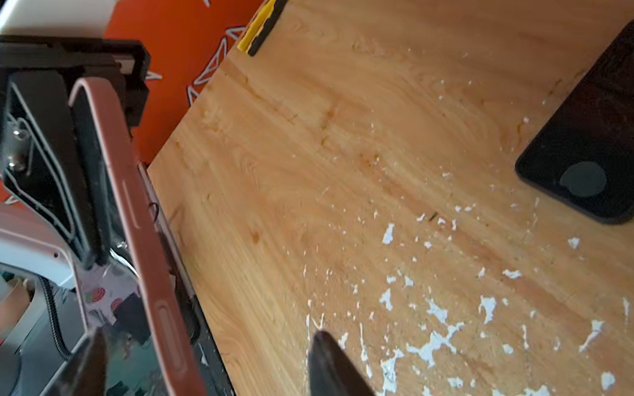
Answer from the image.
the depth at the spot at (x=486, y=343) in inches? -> Looking through the camera, the spot at (x=486, y=343) is about 15 inches away.
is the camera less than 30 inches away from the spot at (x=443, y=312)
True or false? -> true
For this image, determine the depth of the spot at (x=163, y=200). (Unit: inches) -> The camera sees the spot at (x=163, y=200) at a depth of 27 inches.
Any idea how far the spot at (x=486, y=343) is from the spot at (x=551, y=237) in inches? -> From the spot at (x=486, y=343) to the spot at (x=551, y=237) it is 3 inches.
